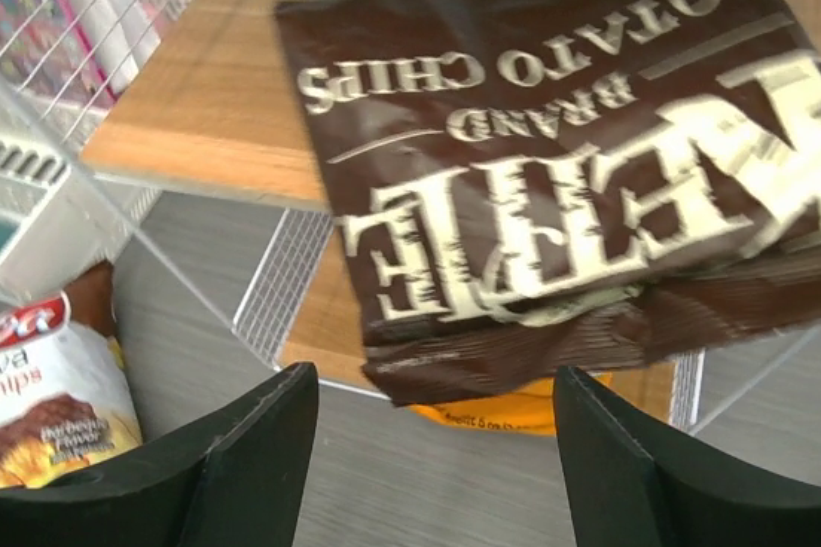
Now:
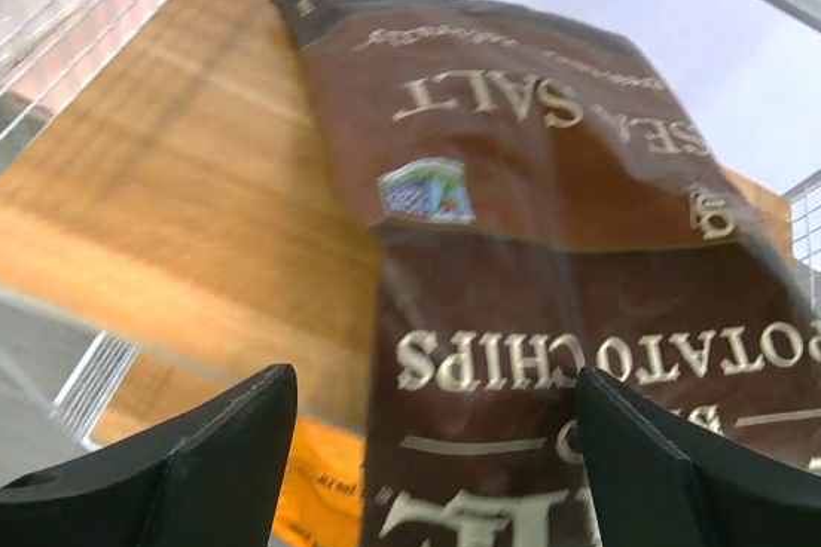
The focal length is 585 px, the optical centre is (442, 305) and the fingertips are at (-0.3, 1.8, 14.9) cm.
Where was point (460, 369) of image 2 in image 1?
[348, 86]
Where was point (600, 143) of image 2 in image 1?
out of view
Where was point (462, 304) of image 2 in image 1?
[349, 43]
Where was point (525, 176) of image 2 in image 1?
out of view
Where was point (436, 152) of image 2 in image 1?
out of view
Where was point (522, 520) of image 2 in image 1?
[427, 193]
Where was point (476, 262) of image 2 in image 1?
[365, 15]
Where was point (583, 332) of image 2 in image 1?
[484, 52]
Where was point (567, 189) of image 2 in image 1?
out of view
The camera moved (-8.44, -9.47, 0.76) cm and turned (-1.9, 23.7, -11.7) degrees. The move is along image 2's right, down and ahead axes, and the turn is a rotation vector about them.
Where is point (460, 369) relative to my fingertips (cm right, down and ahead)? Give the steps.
Same point in image 1: (348, 86)
Lens distortion: small
Without the rotation = (348, 86) rotated by (1.9, -23.7, 11.7) degrees = (125, -17)
Shift in y = -17 - 369 = -386 px
Pixels from centre = -17 - 305 = -322 px
Depth = (focal length * move down - pixels from centre * move ahead) / shift = (585 * (-9.47) - (-322) * 0.76) / (-386) = (-5539.95 - (-244.72)) / (-386) = -5295.23 / (-386) = 13.7 cm
Right of the camera = (x - centre x) * depth / focal length = (460 - 442) * 13.7 / 585 = 0.4 cm
Down from the camera = (y - centre y) * depth / focal length = (369 - 305) * 13.7 / 585 = 1.5 cm
Offset = (right, down, depth) - fingertips = (0.4, 1.5, 13.7) - (-0.3, 1.8, 14.9) = (0.7, -0.3, -1.2) cm
Between the fingers? maybe
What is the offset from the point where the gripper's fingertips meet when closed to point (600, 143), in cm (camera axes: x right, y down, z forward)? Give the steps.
Same point in image 1: out of view, so can't triangulate
Depth ~ 18.1 cm
Right of the camera = (x - centre x) * depth / focal length = (600 - 442) * 18.1 / 585 = 4.9 cm
Down from the camera = (y - centre y) * depth / focal length = (143 - 305) * 18.1 / 585 = -5.0 cm
Offset = (right, down, depth) - fingertips = (4.9, -5.0, 18.1) - (-0.3, 1.8, 14.9) = (5.2, -6.8, 3.2) cm
Between the fingers? no
